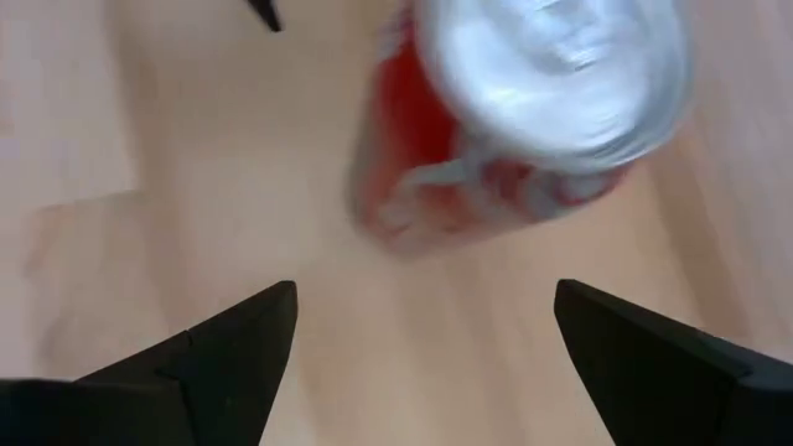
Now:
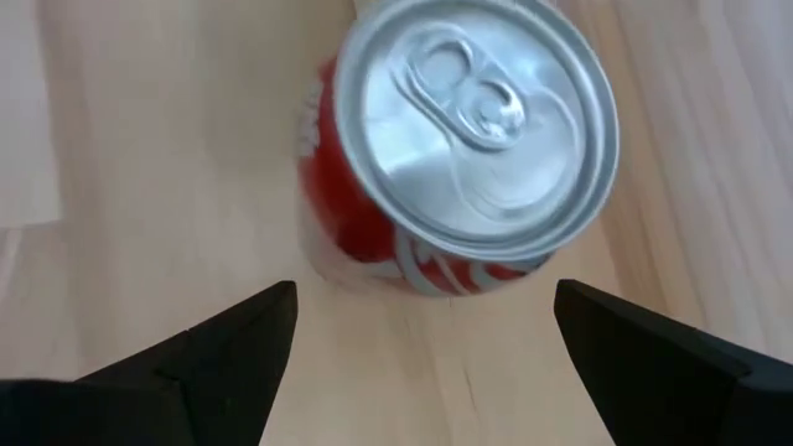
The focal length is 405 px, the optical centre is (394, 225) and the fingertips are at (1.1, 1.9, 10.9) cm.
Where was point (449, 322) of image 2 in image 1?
[504, 280]
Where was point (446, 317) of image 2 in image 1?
[501, 275]
